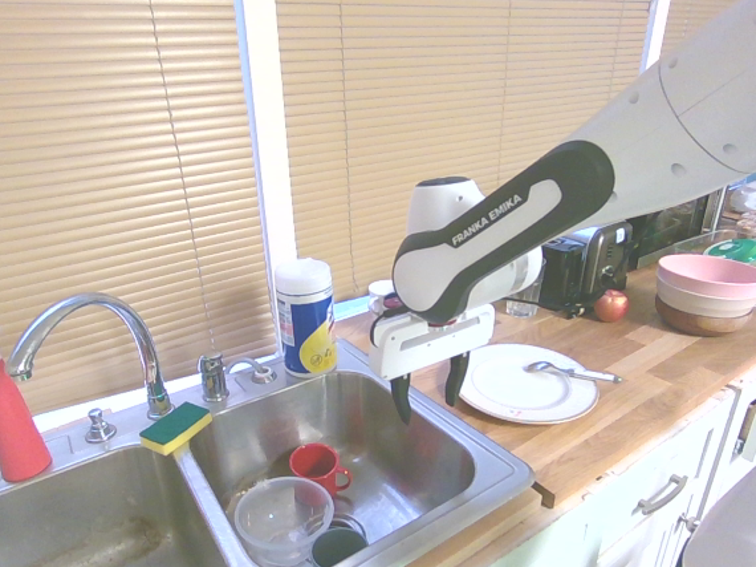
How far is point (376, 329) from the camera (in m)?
0.680
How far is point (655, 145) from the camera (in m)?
0.386
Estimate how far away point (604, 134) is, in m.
0.407
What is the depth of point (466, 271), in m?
0.502
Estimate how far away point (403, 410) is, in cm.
76.0
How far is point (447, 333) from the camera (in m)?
0.729
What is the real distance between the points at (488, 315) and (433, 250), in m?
0.265
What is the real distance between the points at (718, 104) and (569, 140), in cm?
10.0
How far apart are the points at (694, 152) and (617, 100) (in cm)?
7.5
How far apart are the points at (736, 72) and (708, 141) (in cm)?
4.6
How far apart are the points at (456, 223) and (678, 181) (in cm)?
17.9
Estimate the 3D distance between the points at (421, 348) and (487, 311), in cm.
11.5
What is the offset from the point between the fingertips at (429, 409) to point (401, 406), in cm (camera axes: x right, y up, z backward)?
-4.6, 1.0, 2.9
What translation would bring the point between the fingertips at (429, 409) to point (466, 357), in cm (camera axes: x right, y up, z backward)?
5.2, 8.1, 1.7
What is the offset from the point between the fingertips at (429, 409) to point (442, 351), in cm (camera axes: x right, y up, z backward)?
0.8, 9.5, 5.9
